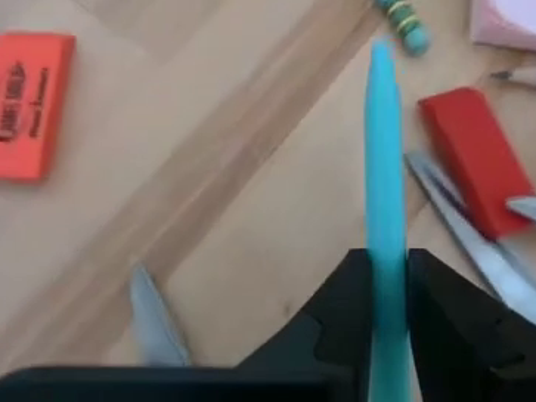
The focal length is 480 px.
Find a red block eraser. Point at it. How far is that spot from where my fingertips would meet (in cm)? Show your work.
Where the fingertips would meet: pixel (385, 267), depth ~ 10.9 cm
Red block eraser: pixel (470, 139), depth ~ 14.6 cm
Ahead = object depth - fingertip depth = 14.6 - 10.9 = 3.7 cm
Right of the fingertips ~ 2.9 cm
Down from the fingertips ~ -3.2 cm
Total distance = sqrt(ahead**2 + right**2 + down**2) = sqrt(3.7**2 + 2.9**2 + (-3.2)**2) = 5.7 cm
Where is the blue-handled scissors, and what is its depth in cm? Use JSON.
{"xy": [499, 263], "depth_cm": 14.1}
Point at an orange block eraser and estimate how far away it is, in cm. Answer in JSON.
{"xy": [16, 121], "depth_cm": 13.6}
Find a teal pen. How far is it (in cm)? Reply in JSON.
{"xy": [390, 392], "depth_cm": 9.7}
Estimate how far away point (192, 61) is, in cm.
15.4
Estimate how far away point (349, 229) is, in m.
0.143
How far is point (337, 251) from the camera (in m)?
0.141
